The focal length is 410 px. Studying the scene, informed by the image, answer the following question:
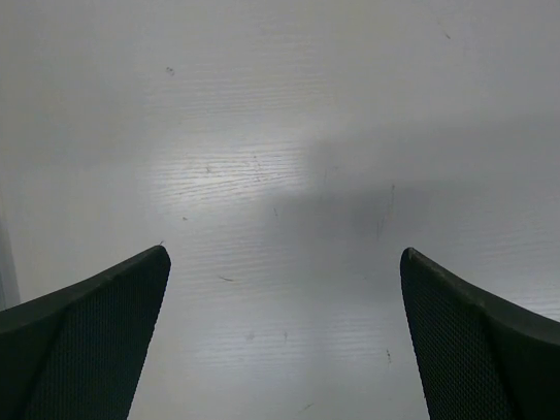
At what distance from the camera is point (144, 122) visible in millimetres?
321

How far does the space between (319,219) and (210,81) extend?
0.135 meters

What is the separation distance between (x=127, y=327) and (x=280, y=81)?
9.33 inches

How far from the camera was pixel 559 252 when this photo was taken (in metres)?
0.303

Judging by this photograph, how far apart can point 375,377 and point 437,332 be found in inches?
9.68

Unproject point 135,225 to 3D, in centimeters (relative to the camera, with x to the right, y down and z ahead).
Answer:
(-11.6, 1.2, 33.1)

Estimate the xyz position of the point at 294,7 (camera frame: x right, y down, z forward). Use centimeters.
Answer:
(1.1, -15.2, 30.1)

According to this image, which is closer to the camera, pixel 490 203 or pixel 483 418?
pixel 483 418

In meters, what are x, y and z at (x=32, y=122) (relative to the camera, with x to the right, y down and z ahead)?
(-0.197, -0.070, 0.329)

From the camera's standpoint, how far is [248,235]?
0.323m

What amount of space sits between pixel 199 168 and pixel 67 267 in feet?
0.456

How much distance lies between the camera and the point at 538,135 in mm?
295

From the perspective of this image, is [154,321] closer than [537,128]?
Yes

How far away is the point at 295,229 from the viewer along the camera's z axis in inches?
12.57

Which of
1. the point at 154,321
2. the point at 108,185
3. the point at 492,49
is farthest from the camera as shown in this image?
the point at 108,185

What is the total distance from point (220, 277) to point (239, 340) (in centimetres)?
5.5

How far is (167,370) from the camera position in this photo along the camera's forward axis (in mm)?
341

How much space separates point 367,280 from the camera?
31.9 centimetres

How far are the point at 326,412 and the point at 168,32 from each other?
1.078 feet

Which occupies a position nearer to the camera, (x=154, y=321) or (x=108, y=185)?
(x=154, y=321)

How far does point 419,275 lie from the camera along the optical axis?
12.4 centimetres

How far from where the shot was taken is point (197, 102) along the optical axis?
1.036ft

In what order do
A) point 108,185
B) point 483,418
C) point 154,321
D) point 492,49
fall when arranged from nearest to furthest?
point 483,418 → point 154,321 → point 492,49 → point 108,185
